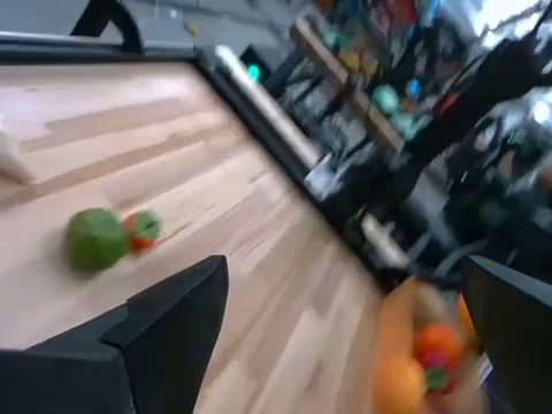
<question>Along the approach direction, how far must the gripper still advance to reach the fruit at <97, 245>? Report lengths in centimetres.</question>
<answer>16.3cm</answer>
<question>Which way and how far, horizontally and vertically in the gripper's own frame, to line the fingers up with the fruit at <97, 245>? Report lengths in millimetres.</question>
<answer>left: 179mm / down: 68mm</answer>
